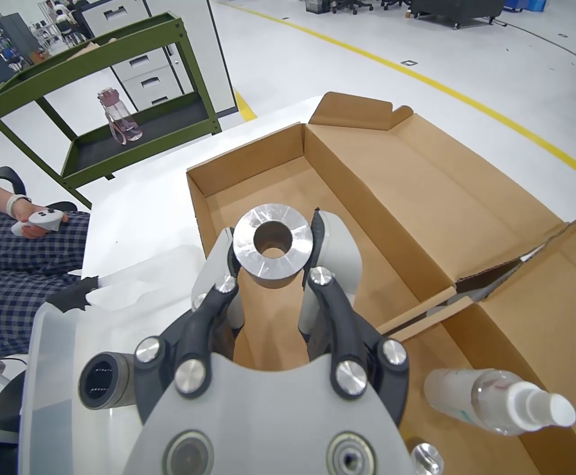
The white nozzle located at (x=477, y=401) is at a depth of 12.1 centimetres.
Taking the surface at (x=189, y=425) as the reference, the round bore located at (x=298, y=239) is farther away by 6.0 centimetres.
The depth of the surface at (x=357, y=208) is 29.8 centimetres.
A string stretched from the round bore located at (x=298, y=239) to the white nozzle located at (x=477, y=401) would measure 15.8 centimetres.
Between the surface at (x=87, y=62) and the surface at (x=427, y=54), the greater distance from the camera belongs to the surface at (x=427, y=54).
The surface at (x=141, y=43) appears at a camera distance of 58.1 centimetres.
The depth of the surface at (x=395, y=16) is 268.4 centimetres.
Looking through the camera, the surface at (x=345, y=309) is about 7.6 centimetres away.
